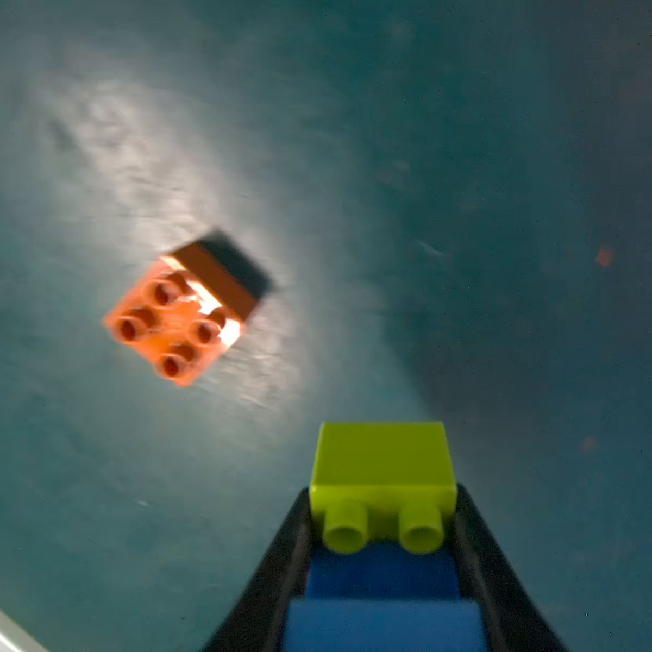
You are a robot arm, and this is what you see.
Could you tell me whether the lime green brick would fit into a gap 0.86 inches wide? No
